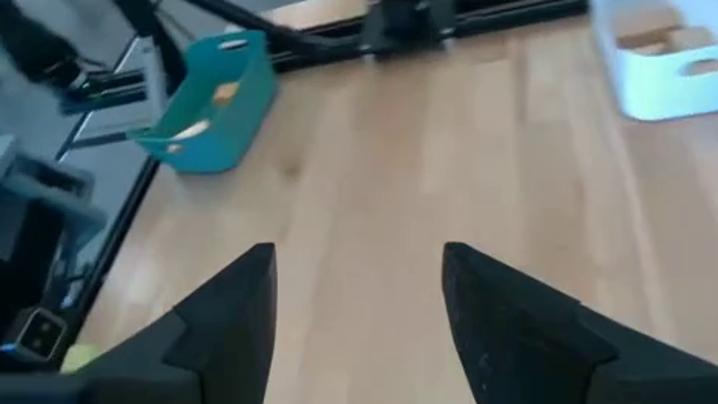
Prompt: How far away does point 304,52 sit from the point where this was shot? Reply in plain English.
Response: 69.5 centimeters, roughly.

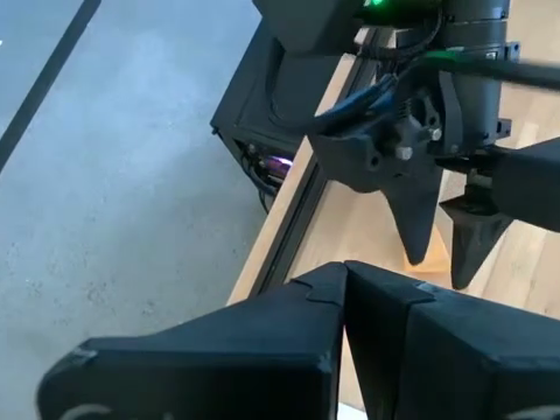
Prompt: How far away does point 83,258 sit from the point where this was shot? Reply in plain English.
Response: 123.6 centimeters, roughly.

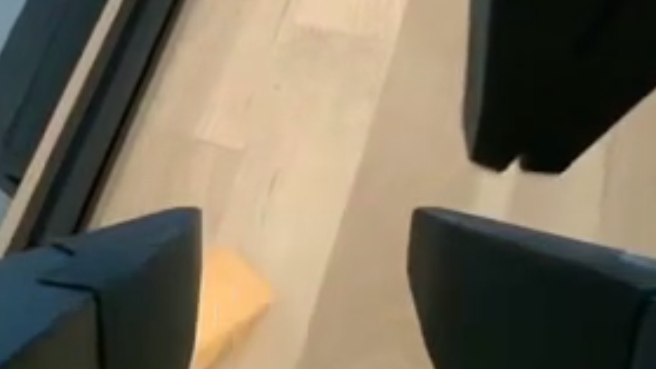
Prompt: How far away does point 309,125 sit from the point where this was shot? Reply in plain English.
Response: 32.6 centimeters, roughly.

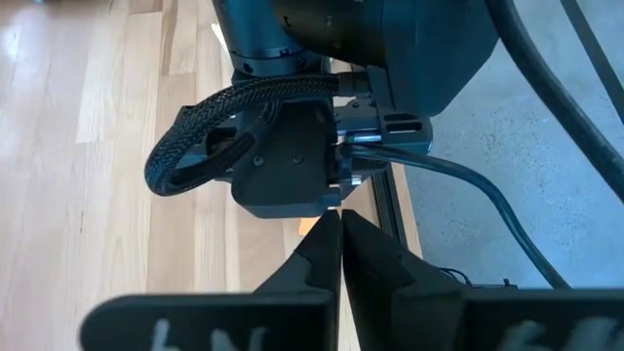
Prompt: How far away does point 361,291 sit from the point where this was shot? Reply in plain English.
Response: 8.0 centimeters, roughly.

